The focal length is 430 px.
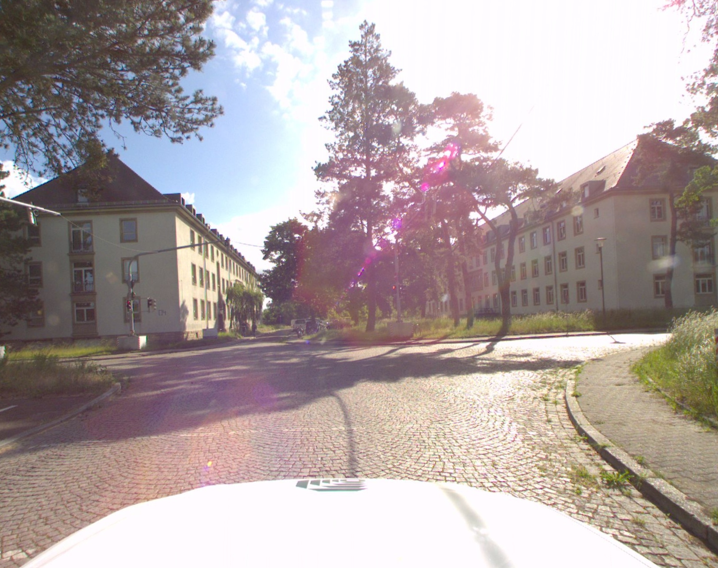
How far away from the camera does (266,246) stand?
149 ft

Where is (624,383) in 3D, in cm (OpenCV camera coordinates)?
(513, 194, 867)

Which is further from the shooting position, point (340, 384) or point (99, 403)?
point (340, 384)

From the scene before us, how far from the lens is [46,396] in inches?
342

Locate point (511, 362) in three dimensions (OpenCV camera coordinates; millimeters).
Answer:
(4652, 2422, 13500)

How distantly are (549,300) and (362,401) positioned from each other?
5056 cm

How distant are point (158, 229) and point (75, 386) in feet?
99.6

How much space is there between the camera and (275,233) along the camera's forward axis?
1901 inches

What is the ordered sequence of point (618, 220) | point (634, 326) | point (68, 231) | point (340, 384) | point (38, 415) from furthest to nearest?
point (618, 220)
point (68, 231)
point (634, 326)
point (340, 384)
point (38, 415)

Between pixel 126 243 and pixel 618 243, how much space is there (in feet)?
146

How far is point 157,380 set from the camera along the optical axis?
1165cm

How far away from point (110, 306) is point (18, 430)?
33.7 metres

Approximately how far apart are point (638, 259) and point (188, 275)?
41932 millimetres

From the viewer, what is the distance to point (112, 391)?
30.2 ft

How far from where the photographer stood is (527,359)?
1391 centimetres

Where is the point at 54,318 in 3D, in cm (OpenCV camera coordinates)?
(-2667, 294, 3487)

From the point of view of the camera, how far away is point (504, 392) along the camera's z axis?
833 centimetres

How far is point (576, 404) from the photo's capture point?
22.0 ft

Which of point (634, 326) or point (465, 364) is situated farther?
point (634, 326)

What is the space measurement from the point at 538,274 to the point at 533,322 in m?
30.4

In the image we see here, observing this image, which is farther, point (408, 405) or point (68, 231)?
point (68, 231)

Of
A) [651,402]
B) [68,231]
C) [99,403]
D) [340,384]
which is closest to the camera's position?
[651,402]

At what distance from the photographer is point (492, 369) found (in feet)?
39.2
